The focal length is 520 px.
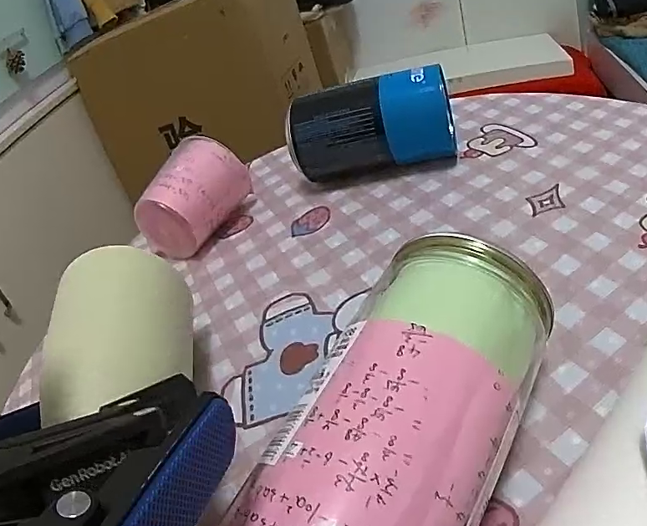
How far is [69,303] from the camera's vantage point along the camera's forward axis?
0.22 metres

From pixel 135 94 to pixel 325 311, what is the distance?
0.90 metres

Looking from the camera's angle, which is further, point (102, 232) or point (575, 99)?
point (102, 232)

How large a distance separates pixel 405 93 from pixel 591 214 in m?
0.14

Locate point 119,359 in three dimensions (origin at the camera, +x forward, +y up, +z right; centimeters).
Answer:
(19.9, -3.9, -8.5)

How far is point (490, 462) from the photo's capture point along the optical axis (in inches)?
5.26

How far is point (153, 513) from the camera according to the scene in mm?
82

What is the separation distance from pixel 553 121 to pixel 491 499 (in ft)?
0.94

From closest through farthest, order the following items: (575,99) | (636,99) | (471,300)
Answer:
(471,300), (575,99), (636,99)

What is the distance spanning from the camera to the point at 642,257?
0.715ft

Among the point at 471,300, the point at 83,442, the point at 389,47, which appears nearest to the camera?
the point at 83,442

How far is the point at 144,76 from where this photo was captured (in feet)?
3.14

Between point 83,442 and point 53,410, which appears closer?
point 83,442

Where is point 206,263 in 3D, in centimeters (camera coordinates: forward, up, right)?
(34.9, 0.0, -8.1)

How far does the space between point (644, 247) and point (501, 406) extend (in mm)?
144

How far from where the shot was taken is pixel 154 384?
0.604ft

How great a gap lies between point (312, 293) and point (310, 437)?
0.515ft

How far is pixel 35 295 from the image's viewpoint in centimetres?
87.3

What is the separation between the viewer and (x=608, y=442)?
0.11 meters

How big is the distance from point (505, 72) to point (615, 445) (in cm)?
131.7

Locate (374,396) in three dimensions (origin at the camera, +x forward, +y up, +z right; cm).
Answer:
(13.5, -3.6, 1.3)

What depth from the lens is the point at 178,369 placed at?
8.71 inches

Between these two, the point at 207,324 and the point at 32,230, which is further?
the point at 32,230
